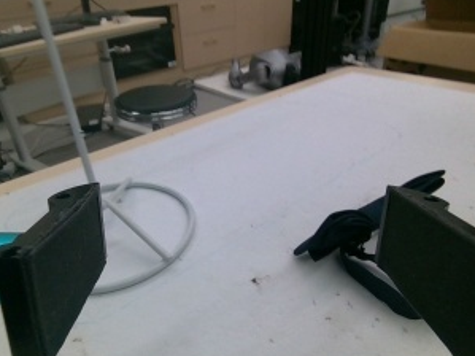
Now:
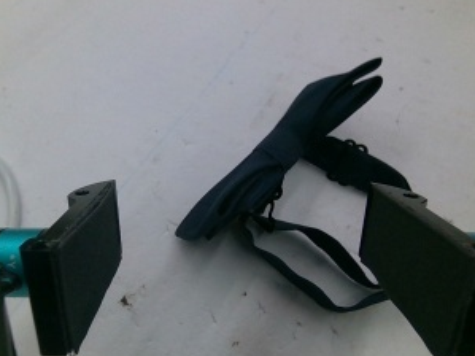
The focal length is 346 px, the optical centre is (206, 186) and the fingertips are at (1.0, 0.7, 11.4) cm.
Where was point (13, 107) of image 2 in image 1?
[196, 177]
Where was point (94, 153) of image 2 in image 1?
[242, 207]
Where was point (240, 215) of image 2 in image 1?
[340, 247]
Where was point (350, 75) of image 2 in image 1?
[421, 178]
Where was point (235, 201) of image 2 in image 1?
[332, 233]
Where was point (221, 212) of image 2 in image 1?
[322, 240]
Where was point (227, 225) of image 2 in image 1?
[330, 254]
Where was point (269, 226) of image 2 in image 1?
[360, 252]
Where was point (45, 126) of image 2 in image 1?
[214, 189]
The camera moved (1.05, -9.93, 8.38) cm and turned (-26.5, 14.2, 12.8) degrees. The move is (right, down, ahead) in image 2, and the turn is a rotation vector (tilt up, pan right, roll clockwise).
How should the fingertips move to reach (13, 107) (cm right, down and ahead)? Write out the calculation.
In image 1: (196, 177)
Lens distortion: small
Without the rotation = (196, 177) rotated by (26.5, -14.2, -12.8) degrees = (77, 12)
Disparity in y = 12 − 107 = -95 px
Pixels from centre = 12 − 186 = -174 px
Depth = (focal length × move down − pixels from centre × move ahead) ÷ disparity = (346 × (-9.93) − (-174) × 8.38) ÷ (-95) = (-3435.78 − (-1458.12)) ÷ (-95) = -1977.66 ÷ (-95) = 20.8 cm
Right of the camera = (x − centre x) × depth ÷ focal length = (13 − 206) × 20.8 ÷ 346 = -11.6 cm
Down from the camera = (y − centre y) × depth ÷ focal length = (107 − 186) × 20.8 ÷ 346 = -4.7 cm
Offset = (right, down, depth) − fingertips = (-11.6, -4.7, 20.8) − (1.0, 0.7, 11.4) = (-12.6, -5.4, 9.4) cm
Between the fingers? no
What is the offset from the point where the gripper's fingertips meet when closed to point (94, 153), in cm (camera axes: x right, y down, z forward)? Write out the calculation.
In image 1: (242, 207)
Lens distortion: small
Without the rotation = (242, 207) rotated by (26.5, -14.2, -12.8) degrees = (139, 40)
Disparity in y = 40 − 153 = -113 px
Pixels from centre = 40 − 186 = -146 px
Depth = (focal length × move down − pixels from centre × move ahead) ÷ disparity = (346 × (-9.93) − (-146) × 8.38) ÷ (-113) = (-3435.78 − (-1223.48)) ÷ (-113) = -2212.3 ÷ (-113) = 19.6 cm
Right of the camera = (x − centre x) × depth ÷ focal length = (94 − 206) × 19.6 ÷ 346 = -6.3 cm
Down from the camera = (y − centre y) × depth ÷ focal length = (153 − 186) × 19.6 ÷ 346 = -1.9 cm
Offset = (right, down, depth) − fingertips = (-6.3, -1.9, 19.6) − (1.0, 0.7, 11.4) = (-7.3, -2.6, 8.2) cm
Between the fingers? no
